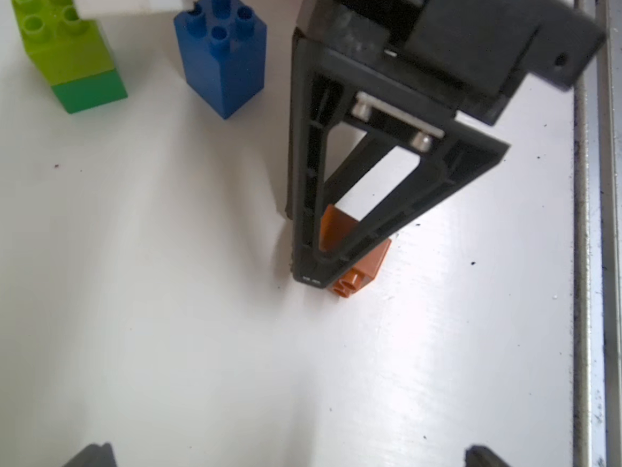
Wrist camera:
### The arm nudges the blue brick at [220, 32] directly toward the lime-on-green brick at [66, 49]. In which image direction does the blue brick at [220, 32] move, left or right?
left

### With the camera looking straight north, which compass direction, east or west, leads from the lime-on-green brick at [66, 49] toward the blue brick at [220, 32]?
east

